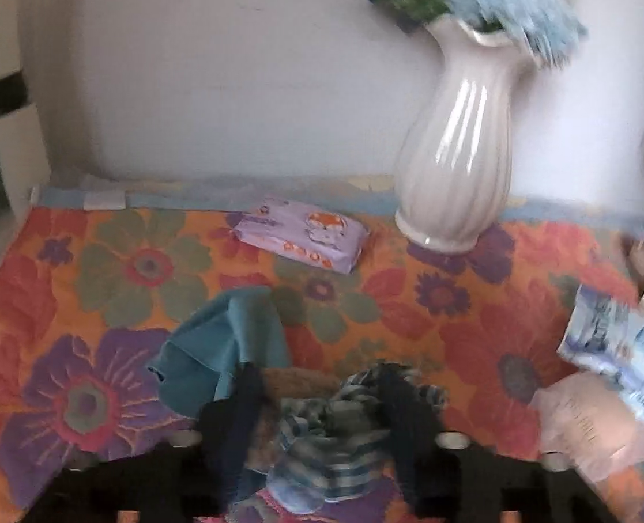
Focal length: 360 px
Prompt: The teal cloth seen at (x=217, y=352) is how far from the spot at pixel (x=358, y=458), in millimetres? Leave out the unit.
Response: 75

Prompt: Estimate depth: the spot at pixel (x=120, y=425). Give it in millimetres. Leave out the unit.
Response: 126

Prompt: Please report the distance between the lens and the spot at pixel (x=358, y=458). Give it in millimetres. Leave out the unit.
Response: 93

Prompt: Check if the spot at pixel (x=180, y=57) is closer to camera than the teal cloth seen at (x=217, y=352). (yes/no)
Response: No.

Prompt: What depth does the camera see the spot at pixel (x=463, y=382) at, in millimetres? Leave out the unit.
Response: 168

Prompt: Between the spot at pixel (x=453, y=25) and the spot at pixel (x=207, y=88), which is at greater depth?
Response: spot at pixel (x=207, y=88)

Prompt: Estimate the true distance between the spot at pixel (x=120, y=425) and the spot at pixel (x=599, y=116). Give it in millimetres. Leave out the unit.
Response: 552

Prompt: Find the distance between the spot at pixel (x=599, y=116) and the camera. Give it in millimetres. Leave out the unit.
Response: 323

